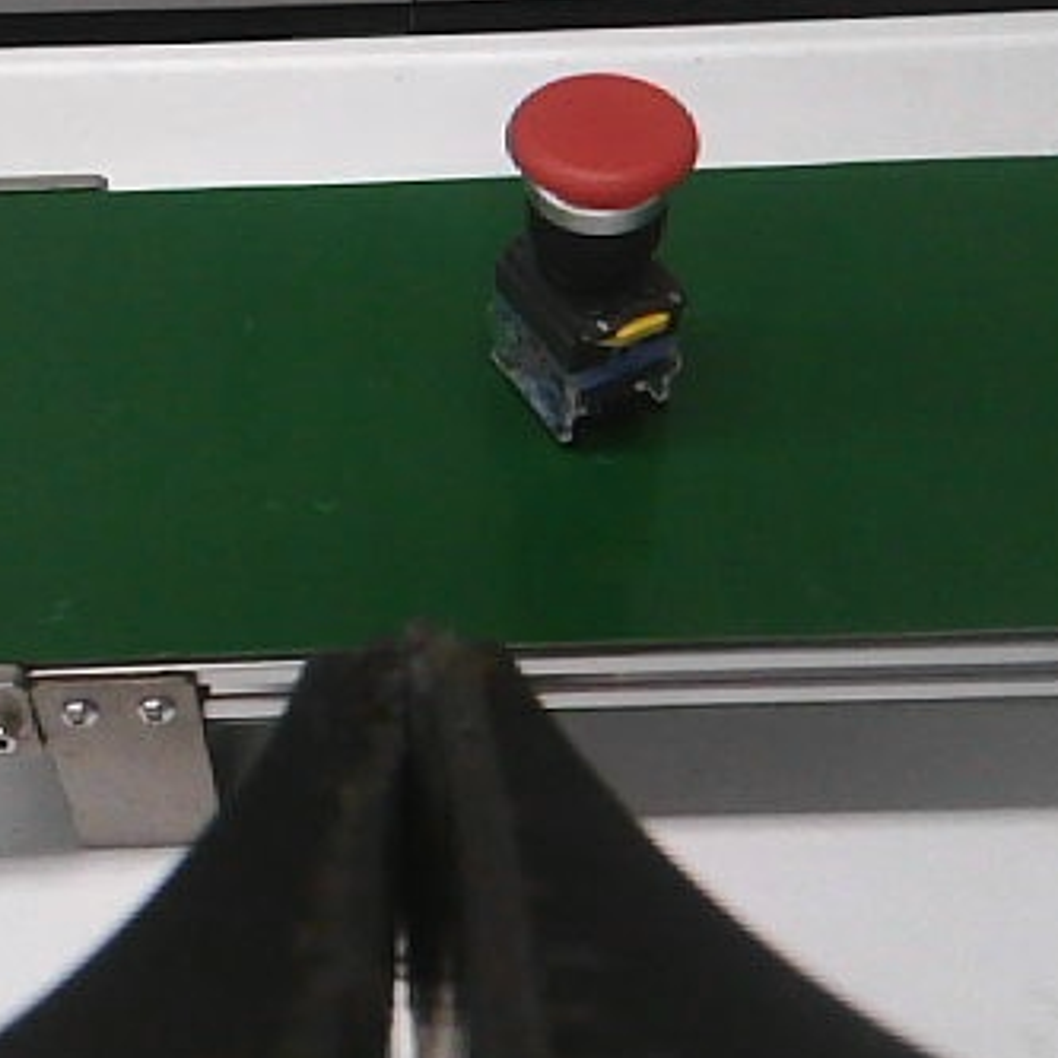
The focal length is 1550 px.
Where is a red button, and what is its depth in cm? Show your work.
Pixel: (602, 138)
Endpoints: (509, 141), (697, 141)
Apparent size = 697 − 509 = 188 px
Real size ≈ 3.6 cm
Depth = focal length × real size ÷ apparent size = 1550 × 3.6 ÷ 188 = 29.7 cm
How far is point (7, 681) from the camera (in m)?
0.31
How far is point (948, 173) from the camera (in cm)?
40.8
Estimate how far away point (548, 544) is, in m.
0.33
